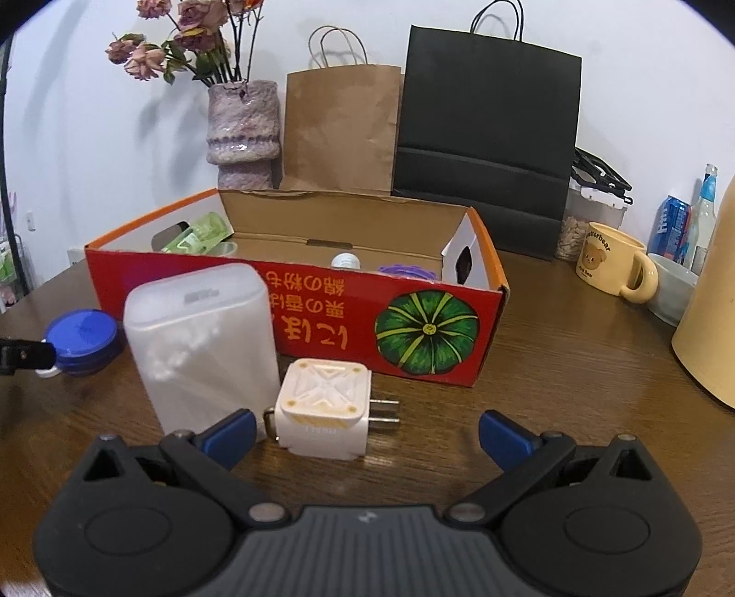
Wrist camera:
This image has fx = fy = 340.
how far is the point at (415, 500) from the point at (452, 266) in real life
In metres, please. approx. 0.231 metres
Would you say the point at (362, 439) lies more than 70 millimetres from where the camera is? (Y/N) Y
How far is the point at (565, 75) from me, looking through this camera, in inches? approx. 12.1 inches
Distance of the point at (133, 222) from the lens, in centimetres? approx. 26.3 centimetres
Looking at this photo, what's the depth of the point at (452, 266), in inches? approx. 12.5 inches
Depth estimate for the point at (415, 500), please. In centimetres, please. approx. 14.4 centimetres
